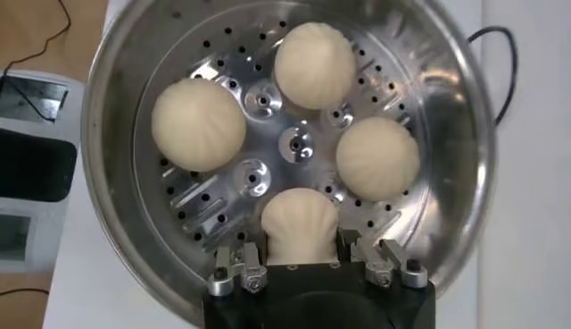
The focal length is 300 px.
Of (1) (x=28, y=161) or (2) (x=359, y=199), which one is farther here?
(1) (x=28, y=161)

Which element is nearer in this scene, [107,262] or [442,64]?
[442,64]

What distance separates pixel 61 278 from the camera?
35.9 cm

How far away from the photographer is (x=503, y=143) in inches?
17.16

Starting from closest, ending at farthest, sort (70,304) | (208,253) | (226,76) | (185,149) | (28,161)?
(185,149), (208,253), (226,76), (70,304), (28,161)

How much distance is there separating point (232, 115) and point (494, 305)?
0.467 m

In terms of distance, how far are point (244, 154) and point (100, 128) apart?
0.112m

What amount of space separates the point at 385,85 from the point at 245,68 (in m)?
0.139

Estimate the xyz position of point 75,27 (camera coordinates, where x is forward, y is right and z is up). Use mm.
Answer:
(1166, -849, 558)

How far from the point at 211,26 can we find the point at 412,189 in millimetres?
244

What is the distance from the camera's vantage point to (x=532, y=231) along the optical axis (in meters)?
0.445

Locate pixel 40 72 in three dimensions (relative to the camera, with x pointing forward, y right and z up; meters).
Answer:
(0.903, -0.764, 0.292)

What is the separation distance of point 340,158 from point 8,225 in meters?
0.995

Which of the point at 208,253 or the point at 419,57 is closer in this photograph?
the point at 208,253

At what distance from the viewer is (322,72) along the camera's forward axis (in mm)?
237

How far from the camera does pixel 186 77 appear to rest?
26.5 centimetres

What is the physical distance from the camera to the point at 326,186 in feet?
0.900

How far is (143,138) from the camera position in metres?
0.244

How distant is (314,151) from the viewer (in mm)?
276

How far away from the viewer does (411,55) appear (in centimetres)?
28.0

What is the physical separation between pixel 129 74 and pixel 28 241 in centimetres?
88.8

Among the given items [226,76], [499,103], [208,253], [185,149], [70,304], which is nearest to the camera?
[185,149]

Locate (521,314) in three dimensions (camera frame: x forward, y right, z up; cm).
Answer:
(43.8, 34.7, -21.8)
